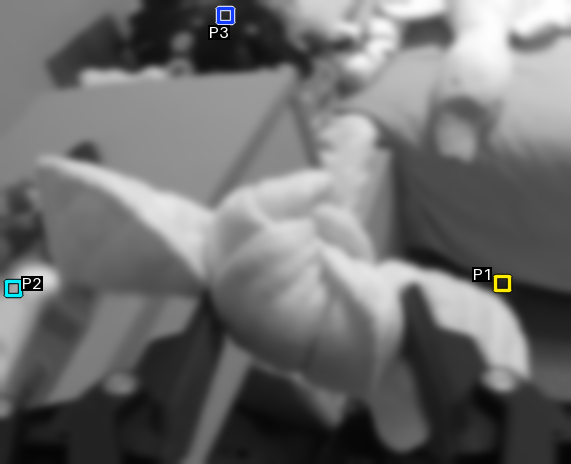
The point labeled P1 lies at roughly 0.968 m from the camera.
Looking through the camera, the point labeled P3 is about 0.621 m away.
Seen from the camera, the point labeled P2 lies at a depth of 0.149 m.
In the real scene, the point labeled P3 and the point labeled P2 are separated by 0.596 m, point to point.
